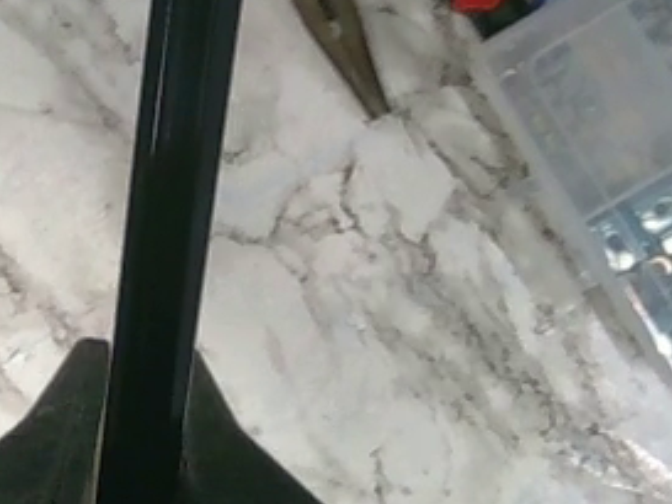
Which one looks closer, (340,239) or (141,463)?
(141,463)

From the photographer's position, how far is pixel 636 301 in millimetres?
356

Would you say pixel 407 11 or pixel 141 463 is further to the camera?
pixel 407 11

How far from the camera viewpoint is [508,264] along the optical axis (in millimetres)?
374

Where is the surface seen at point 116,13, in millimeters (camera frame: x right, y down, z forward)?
(-90, -98, 389)

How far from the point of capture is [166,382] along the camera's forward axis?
99mm

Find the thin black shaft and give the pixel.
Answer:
[188, 13]

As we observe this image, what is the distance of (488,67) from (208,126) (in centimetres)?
25.4

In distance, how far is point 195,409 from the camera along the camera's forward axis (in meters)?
0.112

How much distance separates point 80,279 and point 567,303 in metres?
0.189

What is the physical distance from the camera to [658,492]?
36.9 centimetres

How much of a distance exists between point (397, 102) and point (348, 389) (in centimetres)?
11.2

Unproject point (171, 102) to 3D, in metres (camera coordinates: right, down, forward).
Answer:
(-0.016, -0.015, 0.094)

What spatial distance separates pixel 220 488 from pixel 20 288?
1.063ft

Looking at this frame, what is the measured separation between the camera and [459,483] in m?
0.375

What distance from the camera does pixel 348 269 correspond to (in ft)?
1.243

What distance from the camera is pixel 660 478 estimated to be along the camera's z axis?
1.210 feet

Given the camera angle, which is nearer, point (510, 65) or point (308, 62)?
point (510, 65)
